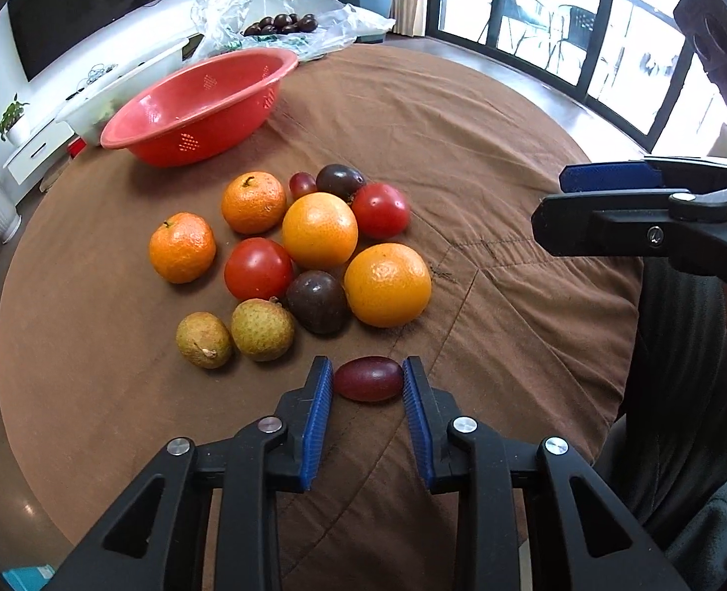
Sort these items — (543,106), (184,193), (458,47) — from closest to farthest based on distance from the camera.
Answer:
(184,193) → (543,106) → (458,47)

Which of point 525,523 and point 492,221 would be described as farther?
point 492,221

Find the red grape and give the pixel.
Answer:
[368,378]

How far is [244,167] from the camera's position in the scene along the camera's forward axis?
212 mm

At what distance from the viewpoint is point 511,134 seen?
0.236 m

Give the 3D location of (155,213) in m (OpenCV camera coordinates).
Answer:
(-0.162, -0.063, 0.193)

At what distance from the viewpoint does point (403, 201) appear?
0.159 m

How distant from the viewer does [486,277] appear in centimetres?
15.6

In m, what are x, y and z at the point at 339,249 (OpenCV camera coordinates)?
(-0.011, -0.021, 0.142)

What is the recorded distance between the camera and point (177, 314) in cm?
15.0

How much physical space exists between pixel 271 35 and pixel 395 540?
1.578 ft

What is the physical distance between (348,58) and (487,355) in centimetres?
42.9

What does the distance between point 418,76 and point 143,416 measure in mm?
418

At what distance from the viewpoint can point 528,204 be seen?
7.34 inches

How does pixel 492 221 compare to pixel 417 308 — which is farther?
pixel 492 221

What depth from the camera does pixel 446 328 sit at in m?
0.143

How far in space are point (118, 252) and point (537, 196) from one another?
31.5cm

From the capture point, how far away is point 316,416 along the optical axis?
87mm
